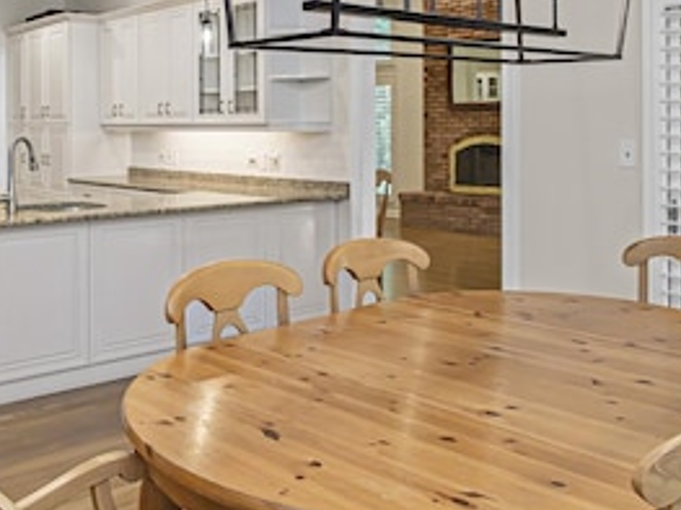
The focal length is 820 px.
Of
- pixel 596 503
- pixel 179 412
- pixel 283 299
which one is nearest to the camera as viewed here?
pixel 596 503

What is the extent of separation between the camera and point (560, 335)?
97.6 inches

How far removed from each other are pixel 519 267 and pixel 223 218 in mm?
1648

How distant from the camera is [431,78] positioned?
30.7ft

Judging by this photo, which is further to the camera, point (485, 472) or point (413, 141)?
point (413, 141)

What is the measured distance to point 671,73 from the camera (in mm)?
3707

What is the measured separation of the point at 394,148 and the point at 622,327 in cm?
765

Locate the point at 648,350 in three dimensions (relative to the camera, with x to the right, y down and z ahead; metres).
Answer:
(0.78, 0.23, 2.34)

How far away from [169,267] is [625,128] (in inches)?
95.2

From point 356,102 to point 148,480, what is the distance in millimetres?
3757

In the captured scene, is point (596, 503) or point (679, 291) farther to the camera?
point (679, 291)

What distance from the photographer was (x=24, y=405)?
156 inches

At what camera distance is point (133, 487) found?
10.3 feet

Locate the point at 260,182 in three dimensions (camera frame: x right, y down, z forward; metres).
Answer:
(-0.59, -0.53, 5.92)

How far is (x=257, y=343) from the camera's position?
2.24 m

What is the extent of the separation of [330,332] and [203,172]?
4.30m

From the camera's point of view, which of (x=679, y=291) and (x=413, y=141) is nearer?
(x=679, y=291)

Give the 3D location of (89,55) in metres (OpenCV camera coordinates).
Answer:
(-2.16, -1.71, 6.69)

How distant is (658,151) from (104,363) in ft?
9.42

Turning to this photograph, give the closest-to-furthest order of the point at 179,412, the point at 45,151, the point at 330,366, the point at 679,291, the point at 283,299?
the point at 179,412
the point at 330,366
the point at 283,299
the point at 679,291
the point at 45,151

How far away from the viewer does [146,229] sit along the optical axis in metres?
4.41

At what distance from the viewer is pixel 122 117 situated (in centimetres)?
653

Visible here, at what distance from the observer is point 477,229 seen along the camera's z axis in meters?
8.93
